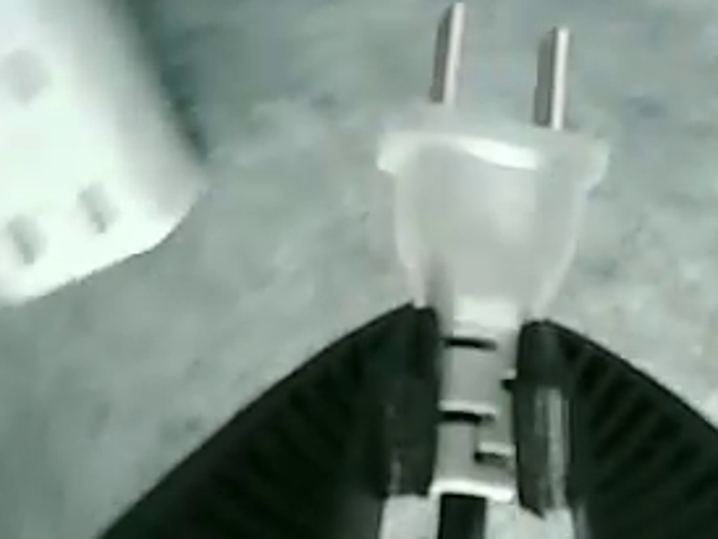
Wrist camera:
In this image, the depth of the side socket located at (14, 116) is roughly 6.9 inches.
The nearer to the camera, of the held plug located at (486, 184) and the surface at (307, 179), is the held plug located at (486, 184).
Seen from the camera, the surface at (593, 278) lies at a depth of 7.8 inches.
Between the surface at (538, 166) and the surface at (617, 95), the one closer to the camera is the surface at (538, 166).
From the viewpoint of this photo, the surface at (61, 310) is 8.3 inches away.
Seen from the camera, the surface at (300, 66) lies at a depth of 7.4 inches.
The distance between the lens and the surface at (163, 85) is 7.6 inches.
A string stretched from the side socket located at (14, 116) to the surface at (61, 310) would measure 1.8 inches.
